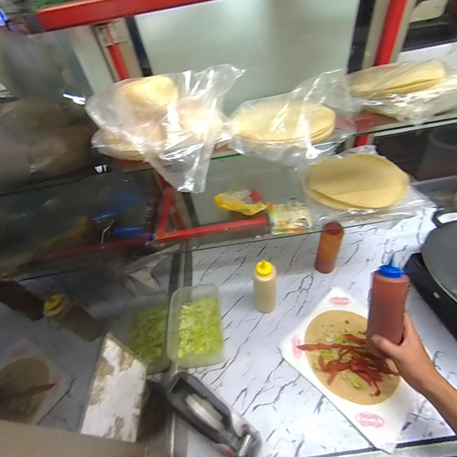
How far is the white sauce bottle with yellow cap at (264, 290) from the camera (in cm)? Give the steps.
Edge pixels: (264, 260), (264, 313)
Actual size ≈ 14.2 cm
Size in pixels = 313 − 260 = 53 px
Focal length ≈ 230 px
Distance from the camera = focal length × actual size / size in pixels = 230 × 14.2 / 53 = 61.6 cm
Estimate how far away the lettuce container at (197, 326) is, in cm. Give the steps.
Edge pixels: (194, 286), (194, 368)
Actual size ≈ 23.0 cm
Size in pixels = 368 − 286 = 82 px
Distance from the camera = focal length × actual size / size in pixels = 230 × 23.0 / 82 = 64.5 cm
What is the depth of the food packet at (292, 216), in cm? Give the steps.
Edge pixels: (268, 217), (310, 217)
Actual size ≈ 10.2 cm
Size in pixels = 310 − 268 = 42 px
Distance from the camera = focal length × actual size / size in pixels = 230 × 10.2 / 42 = 55.9 cm
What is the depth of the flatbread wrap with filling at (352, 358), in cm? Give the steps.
Edge pixels: (319, 314), (377, 404)
Actual size ≈ 26.2 cm
Size in pixels = √((377 − 319)² + (404 − 314)²) = 107 px
Distance from the camera = focal length × actual size / size in pixels = 230 × 26.2 / 107 = 56.3 cm
